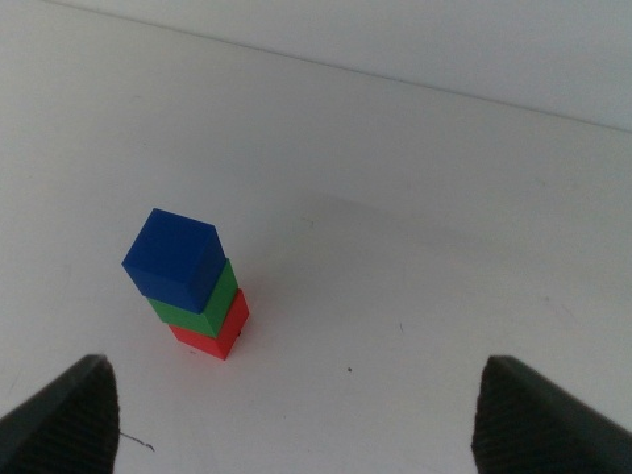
The side of the gripper that the blue cube @ (174,262) is on is the left.
From the end effector fingertips to the green cube @ (203,323) it is 34 centimeters.
The blue cube @ (174,262) lies ahead of the gripper tips, along the gripper axis, by 28 centimeters.
